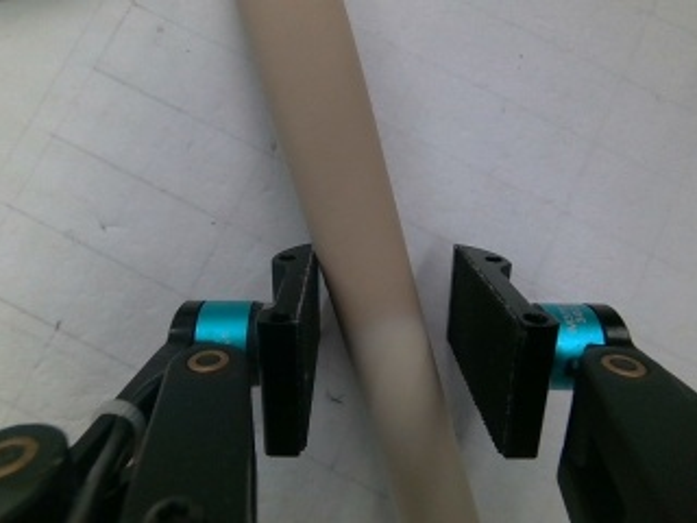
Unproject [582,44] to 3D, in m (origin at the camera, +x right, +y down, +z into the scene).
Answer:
(0.059, -0.055, 0.119)

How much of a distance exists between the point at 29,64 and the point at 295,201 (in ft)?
0.24

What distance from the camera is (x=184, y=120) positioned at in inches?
4.43

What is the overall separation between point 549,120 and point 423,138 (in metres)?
0.03

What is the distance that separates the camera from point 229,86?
11.4 centimetres

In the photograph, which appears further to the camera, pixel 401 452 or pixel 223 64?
pixel 223 64

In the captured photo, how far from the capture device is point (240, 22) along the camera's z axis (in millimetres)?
116

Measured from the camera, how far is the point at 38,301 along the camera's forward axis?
10.6 cm

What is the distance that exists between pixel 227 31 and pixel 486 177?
0.07 meters

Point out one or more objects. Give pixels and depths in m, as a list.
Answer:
- handle (358, 219): 0.080 m

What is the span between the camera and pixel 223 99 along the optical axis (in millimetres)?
113

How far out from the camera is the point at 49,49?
113 millimetres

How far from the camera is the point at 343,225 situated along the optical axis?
0.08 meters

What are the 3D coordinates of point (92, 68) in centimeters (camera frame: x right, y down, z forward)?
(-6.2, -4.7, 11.3)

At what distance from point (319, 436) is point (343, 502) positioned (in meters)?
0.01

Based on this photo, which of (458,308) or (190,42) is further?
(190,42)

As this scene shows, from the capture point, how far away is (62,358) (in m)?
0.10
